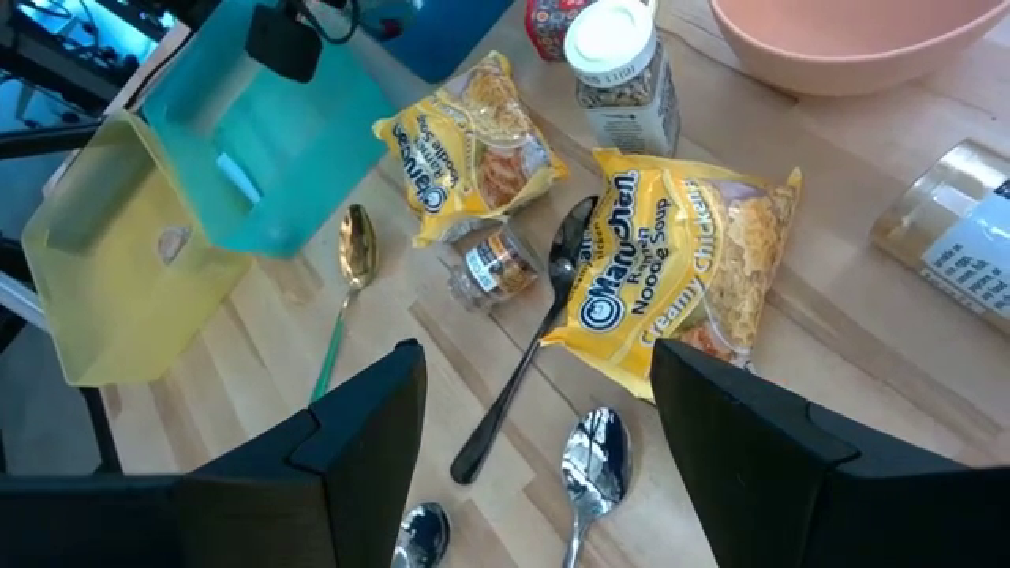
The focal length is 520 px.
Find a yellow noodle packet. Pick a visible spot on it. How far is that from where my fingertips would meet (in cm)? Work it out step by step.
Where the fingertips would meet: pixel (551, 369), depth ~ 10.9 cm
Yellow noodle packet: pixel (688, 226), depth ~ 25.8 cm
Ahead = object depth - fingertip depth = 25.8 - 10.9 = 14.9 cm
Right of the fingertips ~ 8.3 cm
Down from the fingertips ~ -4.6 cm
Total distance = sqrt(ahead**2 + right**2 + down**2) = sqrt(14.9**2 + 8.3**2 + (-4.6)**2) = 17.7 cm
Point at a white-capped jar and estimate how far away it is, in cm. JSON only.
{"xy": [616, 54], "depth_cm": 24.7}
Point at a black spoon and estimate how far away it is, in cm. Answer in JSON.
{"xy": [565, 246], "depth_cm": 32.4}
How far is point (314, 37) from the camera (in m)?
0.362
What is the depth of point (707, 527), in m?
0.086
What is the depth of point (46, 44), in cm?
130.6
